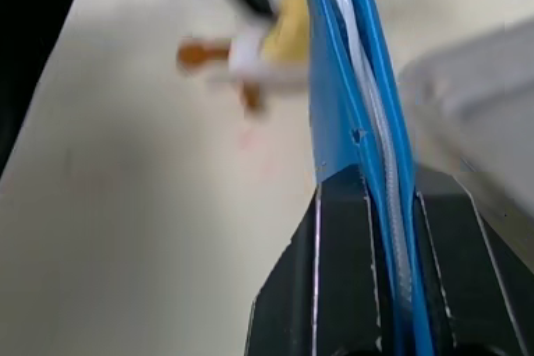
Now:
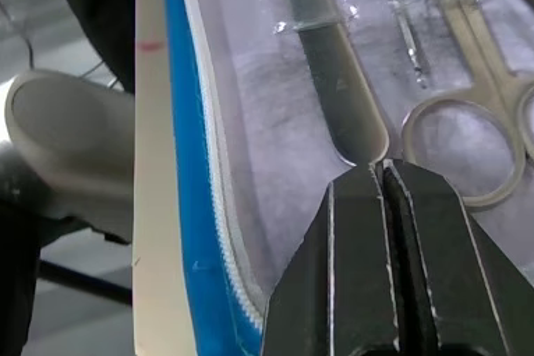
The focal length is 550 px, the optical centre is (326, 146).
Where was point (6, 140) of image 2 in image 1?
out of view
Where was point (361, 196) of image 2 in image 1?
on the gripper
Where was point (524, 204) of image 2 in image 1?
out of view
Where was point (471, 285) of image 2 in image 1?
on the gripper
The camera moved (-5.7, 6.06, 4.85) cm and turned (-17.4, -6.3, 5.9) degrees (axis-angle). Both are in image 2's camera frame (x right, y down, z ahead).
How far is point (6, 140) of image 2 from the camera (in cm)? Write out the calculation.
Match in image 1: out of view, so can't triangulate
Depth ~ 28.5 cm
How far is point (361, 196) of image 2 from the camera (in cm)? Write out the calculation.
Match in image 1: it moves with the camera, so can't triangulate
Depth ~ 8.1 cm
